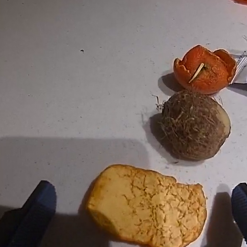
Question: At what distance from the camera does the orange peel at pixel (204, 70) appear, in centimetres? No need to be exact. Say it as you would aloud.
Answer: fourteen centimetres

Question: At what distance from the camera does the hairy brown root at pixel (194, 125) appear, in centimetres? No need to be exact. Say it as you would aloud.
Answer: eleven centimetres

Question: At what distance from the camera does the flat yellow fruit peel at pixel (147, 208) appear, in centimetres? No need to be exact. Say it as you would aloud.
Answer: ten centimetres

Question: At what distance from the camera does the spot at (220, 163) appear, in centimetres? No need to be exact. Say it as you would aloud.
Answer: thirteen centimetres

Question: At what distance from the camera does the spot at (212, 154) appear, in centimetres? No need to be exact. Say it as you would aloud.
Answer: twelve centimetres

